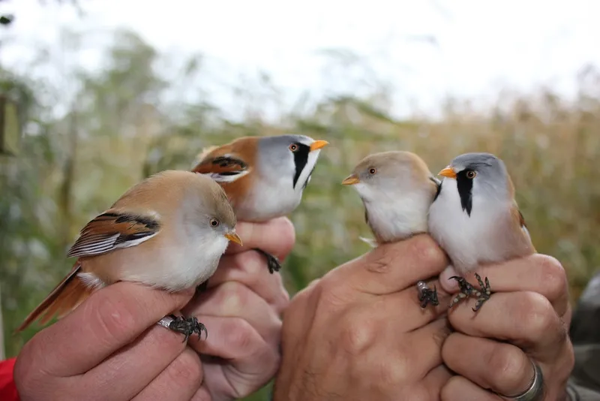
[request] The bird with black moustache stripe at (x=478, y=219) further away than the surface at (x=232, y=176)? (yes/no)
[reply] No.
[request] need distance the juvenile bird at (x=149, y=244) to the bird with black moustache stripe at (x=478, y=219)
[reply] It comes to 14.0cm.
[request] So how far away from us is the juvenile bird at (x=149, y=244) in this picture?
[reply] The juvenile bird at (x=149, y=244) sits about 33.7cm away.
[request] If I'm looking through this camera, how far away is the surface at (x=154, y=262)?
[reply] Close to 33.5cm.
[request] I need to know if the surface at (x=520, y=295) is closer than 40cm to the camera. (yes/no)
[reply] Yes.
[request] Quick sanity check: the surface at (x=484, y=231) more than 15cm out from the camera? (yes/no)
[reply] Yes.
